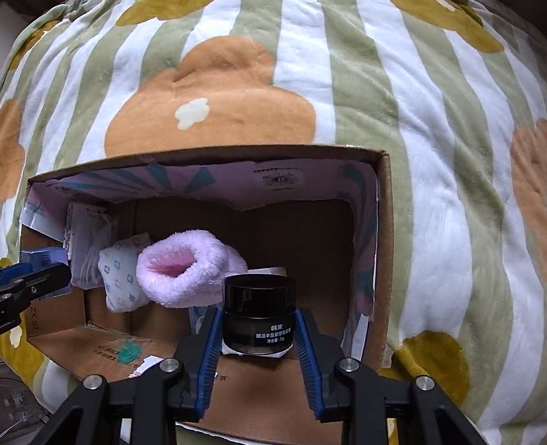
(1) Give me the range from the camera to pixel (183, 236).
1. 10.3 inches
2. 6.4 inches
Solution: 2. 6.4 inches
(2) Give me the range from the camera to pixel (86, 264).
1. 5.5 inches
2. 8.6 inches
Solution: 2. 8.6 inches
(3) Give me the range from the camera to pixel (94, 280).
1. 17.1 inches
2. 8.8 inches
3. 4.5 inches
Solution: 2. 8.8 inches
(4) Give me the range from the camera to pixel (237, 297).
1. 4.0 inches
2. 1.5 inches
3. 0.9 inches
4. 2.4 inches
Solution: 1. 4.0 inches
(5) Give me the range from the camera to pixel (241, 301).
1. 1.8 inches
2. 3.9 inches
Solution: 2. 3.9 inches
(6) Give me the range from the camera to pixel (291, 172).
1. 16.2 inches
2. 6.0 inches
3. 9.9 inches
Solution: 2. 6.0 inches
